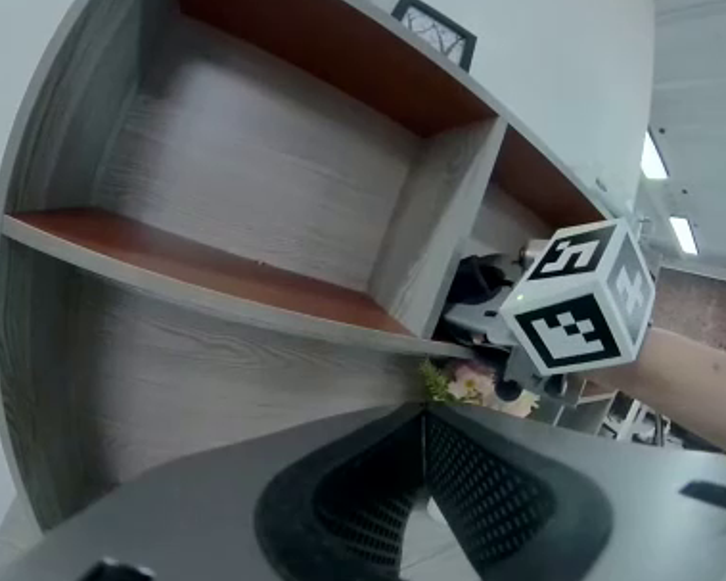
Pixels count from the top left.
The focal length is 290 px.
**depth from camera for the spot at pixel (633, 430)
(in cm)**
It's 191.3 centimetres away.

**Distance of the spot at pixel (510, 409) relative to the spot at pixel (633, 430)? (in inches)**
Approximately 121.3 inches.

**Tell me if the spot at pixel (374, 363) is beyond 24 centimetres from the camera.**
yes

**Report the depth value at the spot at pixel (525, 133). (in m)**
0.209 metres from the camera.

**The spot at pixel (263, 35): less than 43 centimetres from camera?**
yes

